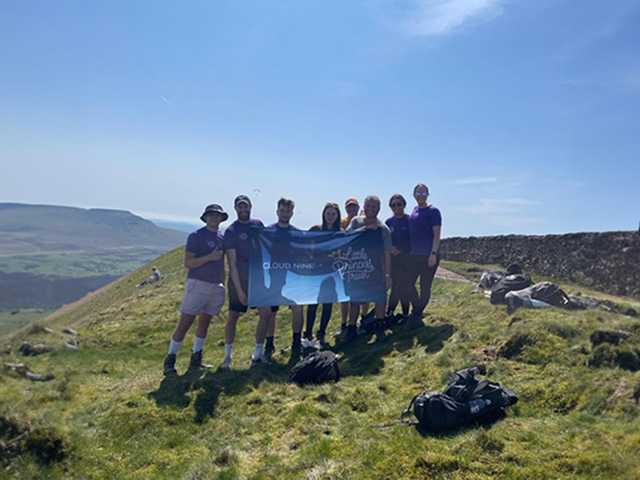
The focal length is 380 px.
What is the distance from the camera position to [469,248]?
30418 mm

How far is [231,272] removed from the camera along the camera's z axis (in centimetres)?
905

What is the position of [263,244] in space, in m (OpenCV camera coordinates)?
(-1.47, 0.13, 9.93)

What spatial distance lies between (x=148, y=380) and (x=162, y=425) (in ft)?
7.69

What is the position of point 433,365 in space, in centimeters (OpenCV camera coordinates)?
(230, 255, 765)

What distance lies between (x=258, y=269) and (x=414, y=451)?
6110 millimetres

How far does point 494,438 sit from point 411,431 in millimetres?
1101

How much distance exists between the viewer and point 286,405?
6765 millimetres

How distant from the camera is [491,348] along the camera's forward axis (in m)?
7.87

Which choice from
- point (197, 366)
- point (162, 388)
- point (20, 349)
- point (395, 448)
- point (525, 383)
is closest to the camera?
point (395, 448)

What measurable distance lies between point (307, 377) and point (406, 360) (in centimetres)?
228

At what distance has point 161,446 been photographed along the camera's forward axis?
5.68 m

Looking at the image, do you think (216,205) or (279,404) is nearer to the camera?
(279,404)

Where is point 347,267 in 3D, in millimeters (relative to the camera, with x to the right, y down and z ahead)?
(774, 789, 10787)

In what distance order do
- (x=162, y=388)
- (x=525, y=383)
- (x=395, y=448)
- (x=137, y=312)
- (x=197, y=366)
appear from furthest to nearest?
(x=137, y=312)
(x=197, y=366)
(x=162, y=388)
(x=525, y=383)
(x=395, y=448)

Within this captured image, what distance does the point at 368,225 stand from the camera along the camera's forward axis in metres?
10.6

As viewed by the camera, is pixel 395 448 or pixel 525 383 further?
pixel 525 383

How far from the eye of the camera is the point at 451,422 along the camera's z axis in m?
5.20

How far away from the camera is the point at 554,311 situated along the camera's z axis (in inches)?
359

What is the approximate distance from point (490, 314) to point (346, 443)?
654 centimetres

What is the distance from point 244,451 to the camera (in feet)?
17.8

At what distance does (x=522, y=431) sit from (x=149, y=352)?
11.7 m

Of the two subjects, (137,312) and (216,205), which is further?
(137,312)
